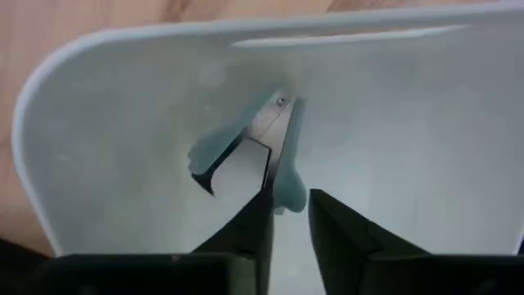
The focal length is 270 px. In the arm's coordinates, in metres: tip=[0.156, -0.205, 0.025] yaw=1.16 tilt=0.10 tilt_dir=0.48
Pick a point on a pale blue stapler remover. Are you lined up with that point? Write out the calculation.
Pale blue stapler remover: pixel (289, 161)
Going straight down, the gripper lands at: (283, 178)
Gap right in the image ≈ 0.004 m
Gap up in the image ≈ 0.003 m
Image right, in the arm's axes = (cos(yaw), sin(yaw)) = (cos(1.16), sin(1.16)) = (0.399, 0.917)
Image up, in the arm's axes = (-sin(yaw), cos(yaw)) = (-0.917, 0.399)
Move = gap right × image right + gap up × image up = 0.004 × (0.399, 0.917) + 0.003 × (-0.917, 0.399) = (-0.001, 0.005) m
New position = tip + move = (0.156, -0.205) + (-0.001, 0.005) = (0.155, -0.200) m
Length of the move = √((-0.001)² + 0.005²) = 0.005 m
Lined up (within 0.02 m)? 0.005 < 0.02, so yes
